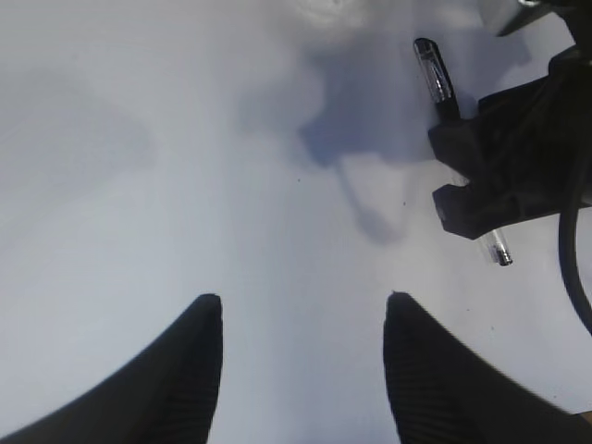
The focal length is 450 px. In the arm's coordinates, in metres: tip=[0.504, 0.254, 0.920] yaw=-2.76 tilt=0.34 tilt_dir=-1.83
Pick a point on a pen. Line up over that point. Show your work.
Pen: at (435, 75)
Going straight down, the gripper lands at: (248, 239)
Offset right in the picture: about 0.111 m
Offset up in the picture: about 0.096 m
Picture right, in the arm's axes = (cos(yaw), sin(yaw)) = (cos(-2.76), sin(-2.76)) = (-0.928, -0.372)
Picture up, in the arm's axes = (-sin(yaw), cos(yaw)) = (0.372, -0.928)
Move = offset right * picture right + offset up * picture up = 0.111 * (-0.928, -0.372) + 0.096 * (0.372, -0.928) = (-0.067, -0.130) m
Target = tip + move = (0.504, 0.254) + (-0.067, -0.130) = (0.437, 0.124) m
Distance to move = sqrt((-0.067)^2 + (-0.130)^2) = 0.146 m
Lined up already (within 0.02 m)? 0.146 >= 0.02, so no
